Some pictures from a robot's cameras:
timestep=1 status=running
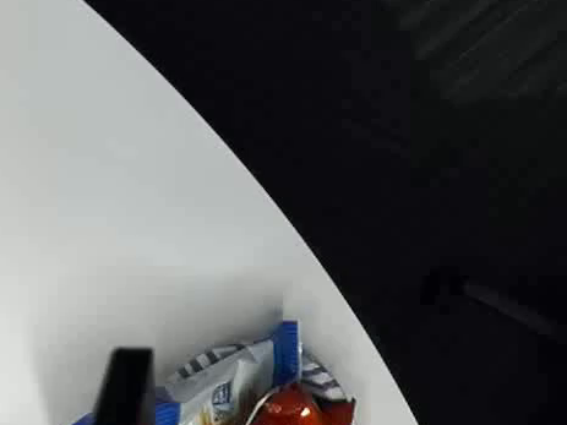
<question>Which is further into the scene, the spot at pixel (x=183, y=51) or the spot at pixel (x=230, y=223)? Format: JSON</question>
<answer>{"estimate": "spot at pixel (x=183, y=51)"}</answer>
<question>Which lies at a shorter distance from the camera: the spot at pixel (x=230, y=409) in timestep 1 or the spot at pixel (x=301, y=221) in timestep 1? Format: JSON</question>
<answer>{"estimate": "spot at pixel (x=230, y=409) in timestep 1"}</answer>
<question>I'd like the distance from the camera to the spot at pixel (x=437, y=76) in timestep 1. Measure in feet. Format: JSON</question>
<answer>{"estimate_ft": 5.0}</answer>
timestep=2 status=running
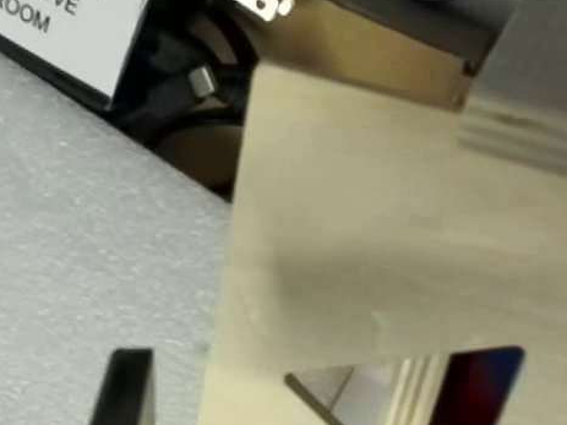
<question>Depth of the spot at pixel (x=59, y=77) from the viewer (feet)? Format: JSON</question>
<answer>{"estimate_ft": 0.9}</answer>
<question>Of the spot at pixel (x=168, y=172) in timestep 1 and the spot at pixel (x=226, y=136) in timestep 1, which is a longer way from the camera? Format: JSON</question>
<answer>{"estimate": "spot at pixel (x=226, y=136) in timestep 1"}</answer>
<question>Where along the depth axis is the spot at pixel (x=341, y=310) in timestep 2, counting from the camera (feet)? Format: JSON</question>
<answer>{"estimate_ft": 0.6}</answer>
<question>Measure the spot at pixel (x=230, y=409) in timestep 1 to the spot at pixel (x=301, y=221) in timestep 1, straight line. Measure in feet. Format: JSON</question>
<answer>{"estimate_ft": 3.1}</answer>
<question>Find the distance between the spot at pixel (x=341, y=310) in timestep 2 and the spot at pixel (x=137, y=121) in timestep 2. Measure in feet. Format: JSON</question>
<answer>{"estimate_ft": 0.4}</answer>
